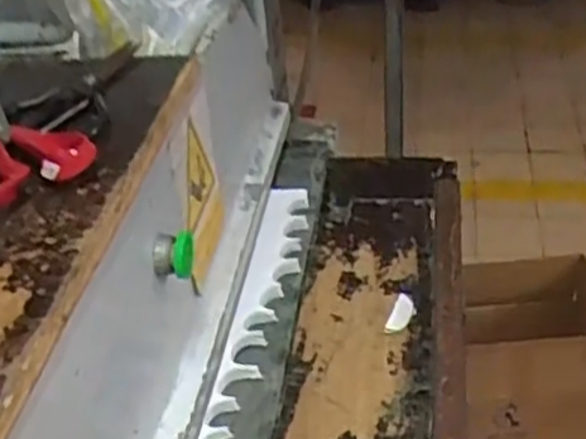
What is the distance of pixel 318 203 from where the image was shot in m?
1.069

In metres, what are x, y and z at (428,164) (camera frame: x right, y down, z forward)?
(0.183, -0.074, 1.125)

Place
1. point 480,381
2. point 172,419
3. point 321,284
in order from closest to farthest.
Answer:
point 172,419, point 321,284, point 480,381

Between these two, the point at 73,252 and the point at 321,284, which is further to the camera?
the point at 321,284

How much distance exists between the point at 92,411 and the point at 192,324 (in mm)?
224

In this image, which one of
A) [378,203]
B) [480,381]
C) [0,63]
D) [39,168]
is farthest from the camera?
[480,381]

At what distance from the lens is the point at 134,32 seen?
2.963 ft

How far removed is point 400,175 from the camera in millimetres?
1168

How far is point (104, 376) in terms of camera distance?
58.9 centimetres

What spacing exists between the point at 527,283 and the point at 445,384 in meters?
1.151

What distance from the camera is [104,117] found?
27.68 inches

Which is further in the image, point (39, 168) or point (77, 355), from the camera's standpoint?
point (39, 168)

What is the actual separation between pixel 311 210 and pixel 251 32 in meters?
0.242

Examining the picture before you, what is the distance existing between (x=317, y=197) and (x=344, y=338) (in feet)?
0.885

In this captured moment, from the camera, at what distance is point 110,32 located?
910mm

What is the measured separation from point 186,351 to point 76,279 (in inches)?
10.13

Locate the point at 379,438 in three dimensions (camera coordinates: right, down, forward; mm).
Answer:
(79, 200, 755)

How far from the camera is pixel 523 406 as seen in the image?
5.673 feet

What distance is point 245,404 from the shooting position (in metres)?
0.783

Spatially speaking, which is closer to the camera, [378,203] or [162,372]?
[162,372]

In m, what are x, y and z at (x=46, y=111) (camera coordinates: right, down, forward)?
(-0.200, -0.087, 0.718)

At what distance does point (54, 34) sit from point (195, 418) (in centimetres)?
48.8

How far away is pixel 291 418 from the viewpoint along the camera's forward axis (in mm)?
782
